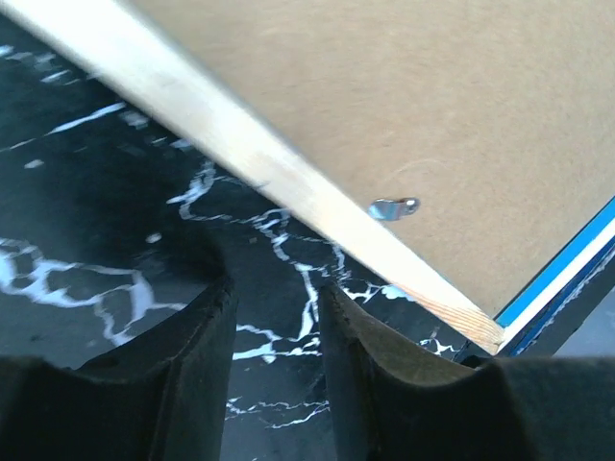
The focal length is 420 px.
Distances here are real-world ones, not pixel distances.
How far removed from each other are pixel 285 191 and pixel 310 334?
0.087m

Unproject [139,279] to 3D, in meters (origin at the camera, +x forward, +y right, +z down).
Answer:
(0.134, -0.055, 0.016)

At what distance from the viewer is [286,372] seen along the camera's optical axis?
0.194 meters

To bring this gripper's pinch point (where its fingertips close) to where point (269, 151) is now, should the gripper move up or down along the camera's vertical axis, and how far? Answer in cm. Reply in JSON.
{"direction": "up", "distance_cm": 4.1}

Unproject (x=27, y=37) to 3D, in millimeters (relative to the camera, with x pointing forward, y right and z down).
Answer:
(90, -63, -44)

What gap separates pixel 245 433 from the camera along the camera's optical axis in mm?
204

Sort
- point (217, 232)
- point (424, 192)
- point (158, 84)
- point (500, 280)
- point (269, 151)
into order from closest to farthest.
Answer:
point (158, 84) < point (269, 151) < point (217, 232) < point (424, 192) < point (500, 280)

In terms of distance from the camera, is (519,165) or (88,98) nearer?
(88,98)

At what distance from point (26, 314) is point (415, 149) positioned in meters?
0.138

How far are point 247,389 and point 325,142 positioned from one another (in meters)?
0.120

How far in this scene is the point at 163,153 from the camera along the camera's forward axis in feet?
0.384

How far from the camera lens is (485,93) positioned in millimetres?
150

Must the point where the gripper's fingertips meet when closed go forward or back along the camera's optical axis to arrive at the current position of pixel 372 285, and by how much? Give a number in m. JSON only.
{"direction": "forward", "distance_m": 0.043}

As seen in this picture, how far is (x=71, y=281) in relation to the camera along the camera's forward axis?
0.123 m

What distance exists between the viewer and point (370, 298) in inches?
7.71

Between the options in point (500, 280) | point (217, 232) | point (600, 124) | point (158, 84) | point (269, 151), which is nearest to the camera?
point (158, 84)

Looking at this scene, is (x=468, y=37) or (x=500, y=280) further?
(x=500, y=280)

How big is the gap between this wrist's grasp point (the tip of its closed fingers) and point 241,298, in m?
0.018

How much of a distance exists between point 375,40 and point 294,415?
18.1 cm

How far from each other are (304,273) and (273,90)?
77mm

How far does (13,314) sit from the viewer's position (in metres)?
0.119

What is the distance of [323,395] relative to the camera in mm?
219

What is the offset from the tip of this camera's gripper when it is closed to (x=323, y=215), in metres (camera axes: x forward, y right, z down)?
(-0.011, 0.016, -0.024)

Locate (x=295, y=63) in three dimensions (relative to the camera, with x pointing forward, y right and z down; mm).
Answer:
(113, -3, -45)

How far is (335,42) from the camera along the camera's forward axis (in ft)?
0.377

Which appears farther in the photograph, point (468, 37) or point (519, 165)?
point (519, 165)

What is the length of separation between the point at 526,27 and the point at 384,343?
0.396 feet
